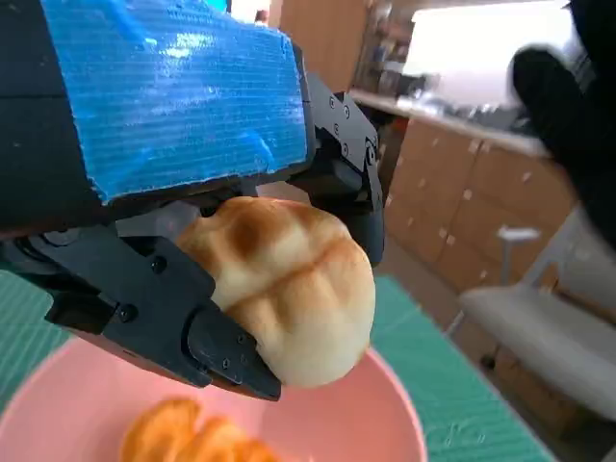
Calculate the distance from the surface at x=458, y=64 to the surface at x=392, y=189. Report lengths in m. Return JSON. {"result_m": 0.82}
What's the distance to the surface at x=404, y=67 from the camera position in m? Return JSON. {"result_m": 2.67}
Estimate the camera's range to the surface at x=391, y=172. Report lengths in m. Return JSON. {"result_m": 2.47}
